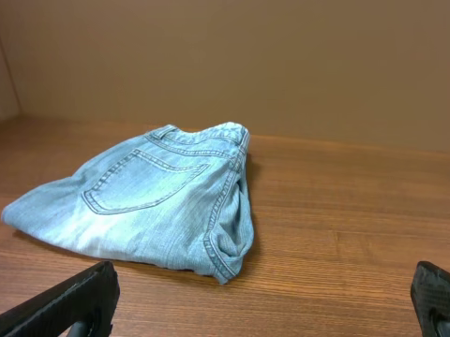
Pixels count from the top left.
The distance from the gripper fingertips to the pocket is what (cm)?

The separation between the fingertips and the pocket measures 34.3 centimeters.

